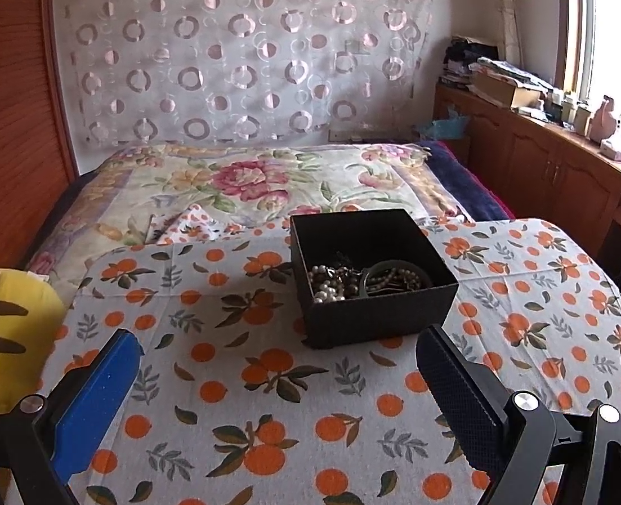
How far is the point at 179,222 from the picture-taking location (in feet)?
2.773

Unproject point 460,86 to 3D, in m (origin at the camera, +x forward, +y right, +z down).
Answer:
(1.893, 0.990, -1.040)

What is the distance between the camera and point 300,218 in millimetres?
348

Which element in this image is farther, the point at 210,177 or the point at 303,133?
the point at 303,133

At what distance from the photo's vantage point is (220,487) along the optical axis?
0.186 metres

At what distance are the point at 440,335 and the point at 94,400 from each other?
0.338 ft

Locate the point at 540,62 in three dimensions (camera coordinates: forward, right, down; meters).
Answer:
(1.514, 1.429, -1.099)

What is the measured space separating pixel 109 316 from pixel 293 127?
1988mm

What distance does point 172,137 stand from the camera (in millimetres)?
1958

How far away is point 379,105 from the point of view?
2.067m

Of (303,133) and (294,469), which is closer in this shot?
(294,469)

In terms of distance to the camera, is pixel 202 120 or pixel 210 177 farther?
pixel 202 120

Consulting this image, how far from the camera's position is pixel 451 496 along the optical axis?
179 millimetres

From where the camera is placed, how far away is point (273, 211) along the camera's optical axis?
1011 mm

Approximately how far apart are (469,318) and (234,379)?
0.748 ft

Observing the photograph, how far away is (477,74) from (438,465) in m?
2.097

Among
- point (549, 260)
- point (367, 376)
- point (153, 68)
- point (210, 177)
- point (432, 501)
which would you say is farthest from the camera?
point (153, 68)

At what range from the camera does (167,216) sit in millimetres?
937

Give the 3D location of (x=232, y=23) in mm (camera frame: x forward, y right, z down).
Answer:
(1633, -420, -1309)

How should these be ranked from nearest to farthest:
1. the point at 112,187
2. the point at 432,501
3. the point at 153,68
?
the point at 432,501 → the point at 112,187 → the point at 153,68

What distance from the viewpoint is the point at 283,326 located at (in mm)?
308

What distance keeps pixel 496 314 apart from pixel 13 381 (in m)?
0.600

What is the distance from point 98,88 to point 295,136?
1.310 meters
